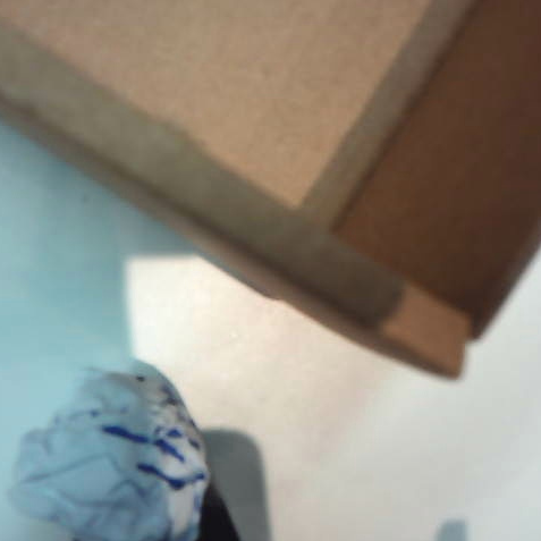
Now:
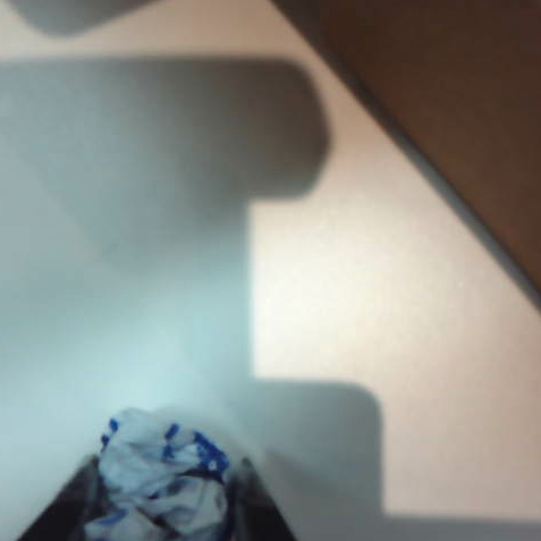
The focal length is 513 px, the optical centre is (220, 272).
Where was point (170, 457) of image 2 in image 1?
moved
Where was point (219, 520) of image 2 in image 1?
moved
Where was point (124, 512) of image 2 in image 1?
moved
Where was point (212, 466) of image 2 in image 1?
moved
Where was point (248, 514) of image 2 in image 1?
on the gripper
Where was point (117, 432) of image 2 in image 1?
moved
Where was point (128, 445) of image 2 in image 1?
moved
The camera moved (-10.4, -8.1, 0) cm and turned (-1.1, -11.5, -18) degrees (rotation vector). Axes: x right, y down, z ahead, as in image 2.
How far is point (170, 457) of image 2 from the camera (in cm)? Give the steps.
Same point in image 1: it moved, so can't triangulate
Depth ~ 10.4 cm
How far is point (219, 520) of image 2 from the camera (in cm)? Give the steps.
Same point in image 1: it moved, so can't triangulate
Depth ~ 9.9 cm
